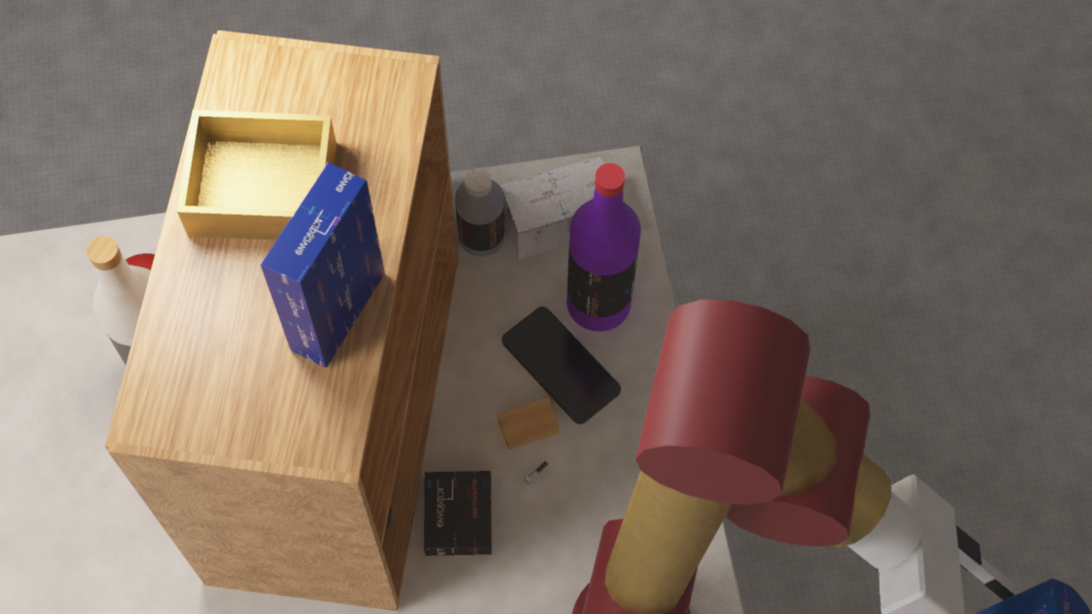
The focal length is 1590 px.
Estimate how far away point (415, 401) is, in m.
1.80
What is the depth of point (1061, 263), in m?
2.81
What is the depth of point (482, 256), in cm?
189.0
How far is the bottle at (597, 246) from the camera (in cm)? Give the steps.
Real size ~ 7.3 cm
Endpoints: (569, 245), (638, 249)
Size in the image = sqrt((638 - 569)**2 + (249 - 245)**2) = 69 px
Depth = focal length * real size / size in the image = 1590 * 7.3 / 69 = 168.2 cm
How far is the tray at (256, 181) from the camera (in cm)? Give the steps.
Real size ~ 11.3 cm
Endpoints: (254, 239), (259, 113)
Size in the image = sqrt((259 - 254)**2 + (239 - 113)**2) = 126 px
Depth = focal length * real size / size in the image = 1590 * 11.3 / 126 = 142.6 cm
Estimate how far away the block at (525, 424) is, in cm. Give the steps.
Real size ~ 6.3 cm
Endpoints: (501, 432), (555, 415)
Size in the image = sqrt((555 - 501)**2 + (432 - 415)**2) = 57 px
Depth = focal length * real size / size in the image = 1590 * 6.3 / 57 = 175.7 cm
